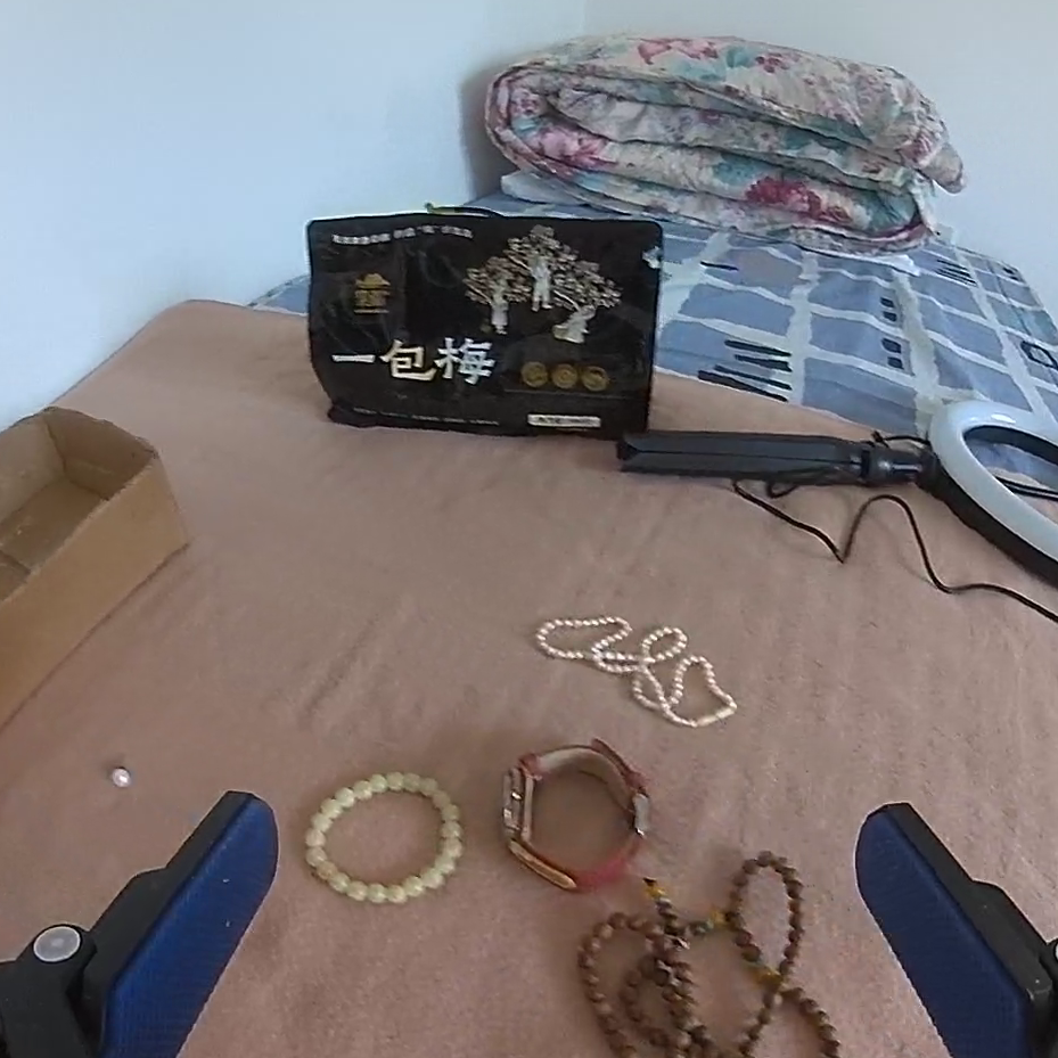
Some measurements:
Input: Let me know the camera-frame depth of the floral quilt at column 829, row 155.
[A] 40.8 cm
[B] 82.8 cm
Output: [B] 82.8 cm
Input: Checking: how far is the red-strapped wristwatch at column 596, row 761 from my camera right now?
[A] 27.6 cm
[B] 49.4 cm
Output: [A] 27.6 cm
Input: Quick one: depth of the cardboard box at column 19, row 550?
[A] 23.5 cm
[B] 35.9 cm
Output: [B] 35.9 cm
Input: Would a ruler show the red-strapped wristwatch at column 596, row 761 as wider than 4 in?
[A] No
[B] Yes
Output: [A] No
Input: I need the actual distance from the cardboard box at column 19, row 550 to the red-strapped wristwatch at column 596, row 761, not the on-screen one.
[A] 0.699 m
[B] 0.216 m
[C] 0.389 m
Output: [C] 0.389 m
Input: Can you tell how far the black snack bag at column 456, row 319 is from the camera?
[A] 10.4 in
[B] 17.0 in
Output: [B] 17.0 in
